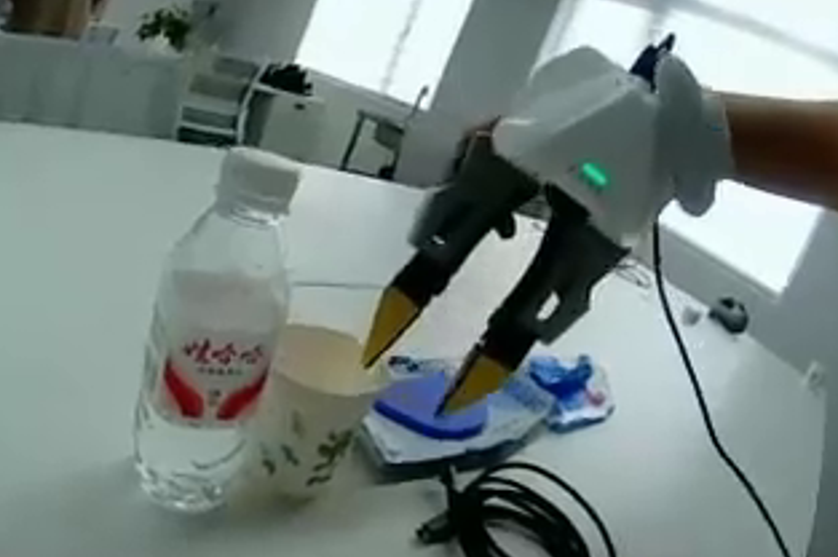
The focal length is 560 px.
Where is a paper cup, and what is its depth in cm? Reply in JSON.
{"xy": [319, 392], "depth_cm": 26.8}
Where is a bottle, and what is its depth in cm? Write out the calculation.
Position in the image: (218, 317)
Edge pixels: (152, 317), (276, 342)
Size in the image = √((276 - 152)² + (342 - 317)²) = 126 px
Actual size ≈ 5.4 cm
Distance = focal length × actual size / size in the image = 560 × 5.4 / 126 = 24.0 cm
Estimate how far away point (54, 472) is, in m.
0.253
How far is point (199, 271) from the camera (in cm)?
21.6
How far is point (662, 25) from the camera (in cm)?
231.2
